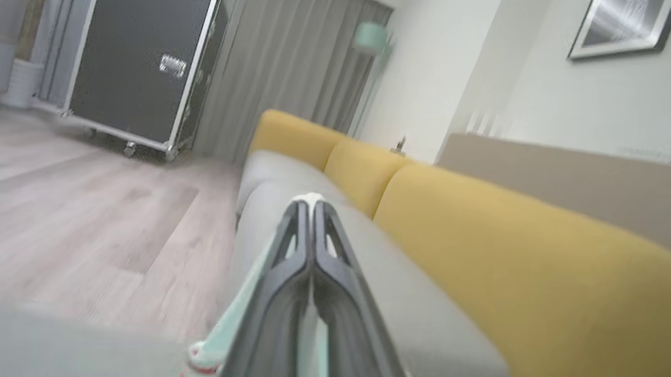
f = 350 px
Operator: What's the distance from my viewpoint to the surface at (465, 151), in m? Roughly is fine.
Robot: 1.81 m.
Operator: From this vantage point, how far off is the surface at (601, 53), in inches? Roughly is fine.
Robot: 61 in.
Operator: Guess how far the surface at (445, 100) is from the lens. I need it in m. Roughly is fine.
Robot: 2.13 m.
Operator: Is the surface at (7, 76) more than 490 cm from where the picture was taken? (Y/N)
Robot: N.
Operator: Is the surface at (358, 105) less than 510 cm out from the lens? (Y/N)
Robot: Y.
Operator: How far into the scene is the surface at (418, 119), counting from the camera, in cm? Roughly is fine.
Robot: 238 cm.
